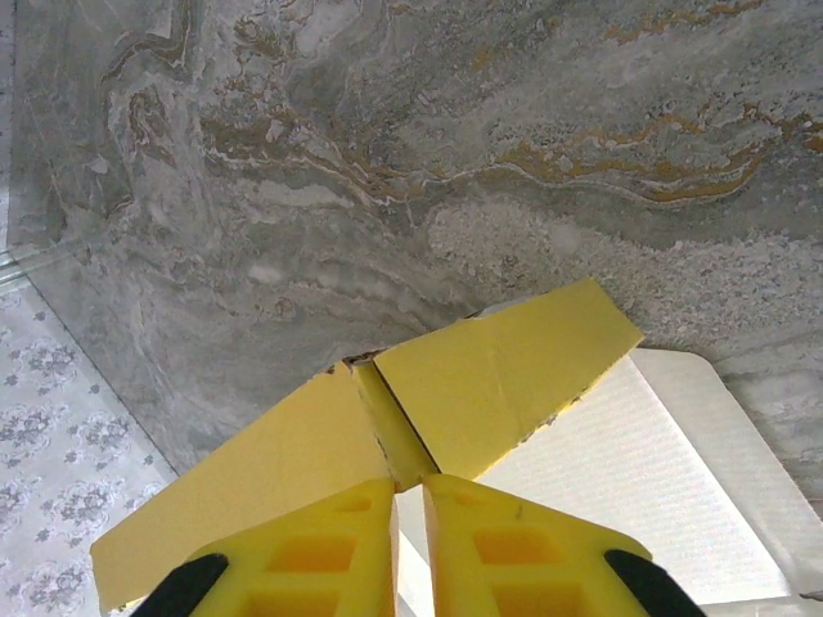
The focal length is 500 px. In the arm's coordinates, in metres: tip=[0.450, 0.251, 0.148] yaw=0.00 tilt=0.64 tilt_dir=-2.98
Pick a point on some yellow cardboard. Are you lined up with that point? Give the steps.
Yellow cardboard: at (472, 386)
Going straight down, the gripper lands at: (627, 252)
Offset right in the image: about -0.010 m
Offset up in the image: about -0.002 m
Image right, in the arm's axes = (cos(yaw), sin(yaw)) = (cos(0.00), sin(0.00)) = (1.000, 0.000)
Image up, in the arm's axes = (-sin(yaw), cos(yaw)) = (0.000, 1.000)
Move = offset right * image right + offset up * image up = -0.010 * (1.000, 0.000) + (-0.002) * (0.000, 1.000) = (-0.010, -0.002) m
Goal = tip + move = (0.450, 0.251) + (-0.010, -0.002) = (0.440, 0.249) m
Length of the move = sqrt((-0.010)^2 + (-0.002)^2) = 0.010 m
Lined up (within 0.02 m)? 0.010 < 0.02, so yes
